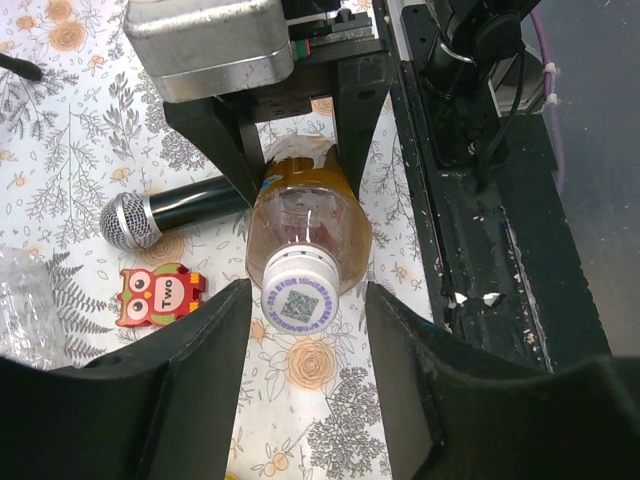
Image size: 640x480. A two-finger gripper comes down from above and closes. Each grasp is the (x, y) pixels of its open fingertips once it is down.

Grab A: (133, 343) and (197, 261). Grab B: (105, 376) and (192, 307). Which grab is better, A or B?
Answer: A

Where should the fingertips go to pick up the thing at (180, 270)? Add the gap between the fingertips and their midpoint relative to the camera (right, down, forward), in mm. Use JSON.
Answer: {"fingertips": [[163, 339], [167, 256]], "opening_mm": 73, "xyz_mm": [-128, 46, 340]}

